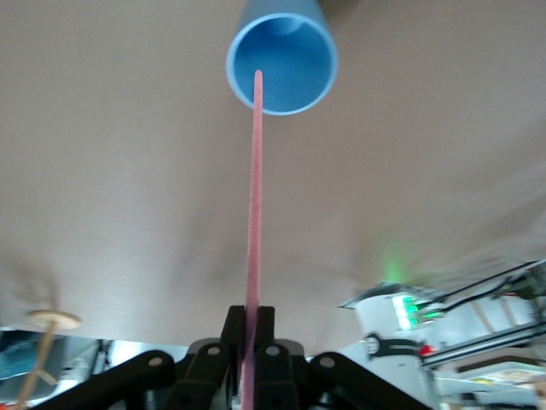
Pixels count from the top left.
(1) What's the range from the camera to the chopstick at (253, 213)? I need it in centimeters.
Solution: 16.9 cm
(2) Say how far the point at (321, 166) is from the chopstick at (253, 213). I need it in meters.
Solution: 0.321 m
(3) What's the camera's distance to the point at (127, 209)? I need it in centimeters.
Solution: 55.3 cm
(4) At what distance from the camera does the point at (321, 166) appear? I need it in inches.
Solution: 18.7 in
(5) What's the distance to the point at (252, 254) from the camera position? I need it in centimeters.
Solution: 15.9 cm
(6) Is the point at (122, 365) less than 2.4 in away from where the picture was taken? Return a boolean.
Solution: False
